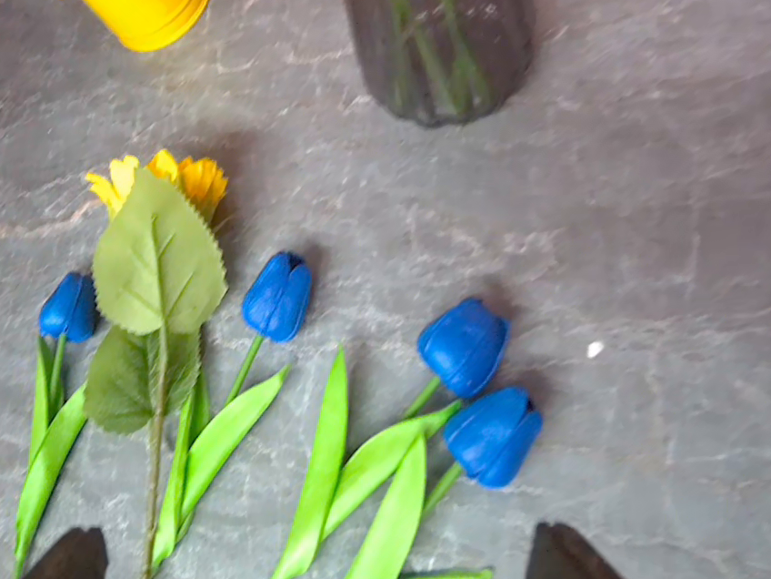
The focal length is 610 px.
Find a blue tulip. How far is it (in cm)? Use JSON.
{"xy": [492, 435], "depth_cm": 26.0}
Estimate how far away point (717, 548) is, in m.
0.24
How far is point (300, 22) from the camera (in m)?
0.45
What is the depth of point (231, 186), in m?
0.41
